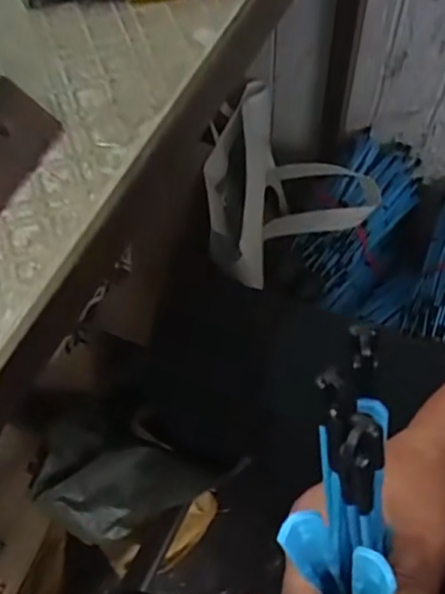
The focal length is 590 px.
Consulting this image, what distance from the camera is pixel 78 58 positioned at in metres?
0.346

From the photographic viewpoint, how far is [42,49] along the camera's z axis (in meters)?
0.353

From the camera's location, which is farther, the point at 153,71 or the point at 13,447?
the point at 13,447

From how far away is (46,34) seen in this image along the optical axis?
0.359 m

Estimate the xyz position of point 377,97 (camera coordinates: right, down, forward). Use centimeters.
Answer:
(21.4, -27.3, 81.1)

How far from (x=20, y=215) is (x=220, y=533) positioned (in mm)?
769

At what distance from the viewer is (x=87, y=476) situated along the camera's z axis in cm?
84.2

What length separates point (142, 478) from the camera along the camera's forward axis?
0.870 m

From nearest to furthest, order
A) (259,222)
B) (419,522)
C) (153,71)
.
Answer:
(419,522), (153,71), (259,222)

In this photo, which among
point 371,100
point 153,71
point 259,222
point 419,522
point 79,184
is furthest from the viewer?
point 371,100

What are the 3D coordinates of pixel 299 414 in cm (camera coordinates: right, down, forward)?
(9.0, 13.7, 67.2)

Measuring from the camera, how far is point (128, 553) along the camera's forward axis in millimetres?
903

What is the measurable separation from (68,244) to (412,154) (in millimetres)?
692

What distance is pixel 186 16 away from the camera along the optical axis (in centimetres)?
36.1

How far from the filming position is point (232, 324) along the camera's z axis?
2.107ft

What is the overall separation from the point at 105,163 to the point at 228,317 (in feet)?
1.149

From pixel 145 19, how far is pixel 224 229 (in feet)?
1.049

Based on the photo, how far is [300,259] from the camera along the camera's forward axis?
0.690 m

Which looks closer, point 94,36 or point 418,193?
point 94,36

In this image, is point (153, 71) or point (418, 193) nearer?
point (153, 71)

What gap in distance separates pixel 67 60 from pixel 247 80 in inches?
22.34

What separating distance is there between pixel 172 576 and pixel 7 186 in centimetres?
77.2

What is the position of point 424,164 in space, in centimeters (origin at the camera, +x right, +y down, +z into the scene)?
(29.5, -19.2, 84.8)
